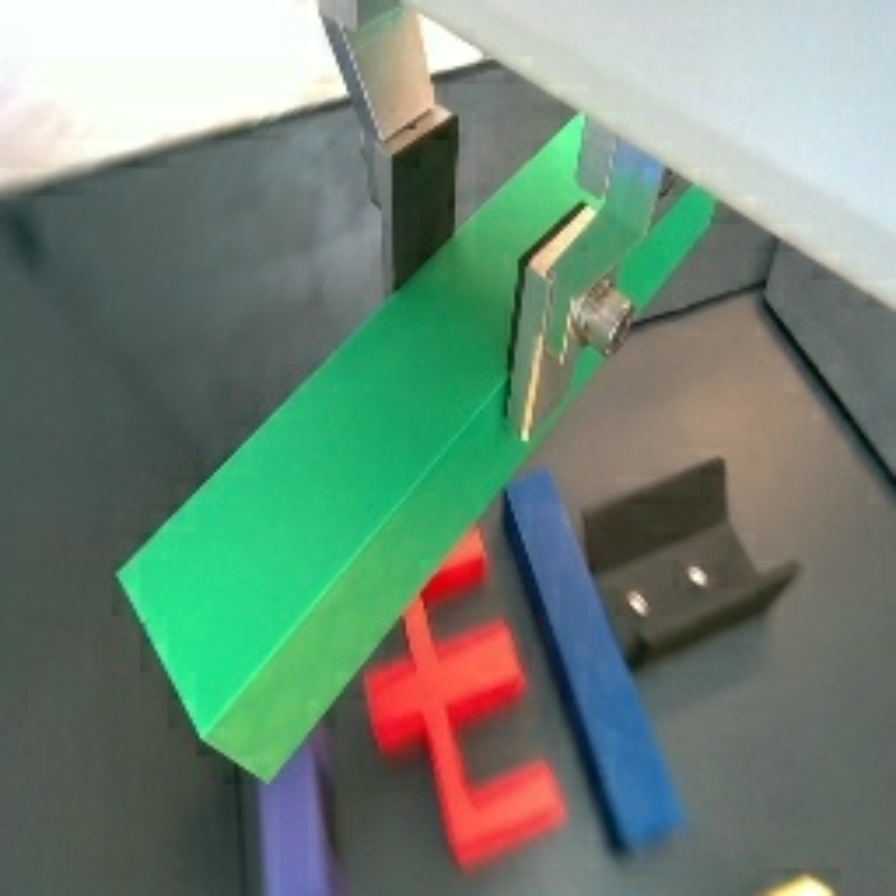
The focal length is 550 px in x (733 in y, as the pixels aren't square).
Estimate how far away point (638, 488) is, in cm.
41.6
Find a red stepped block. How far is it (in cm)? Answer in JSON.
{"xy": [425, 698], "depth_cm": 35.7}
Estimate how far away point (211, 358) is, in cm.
46.6
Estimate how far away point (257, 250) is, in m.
0.464
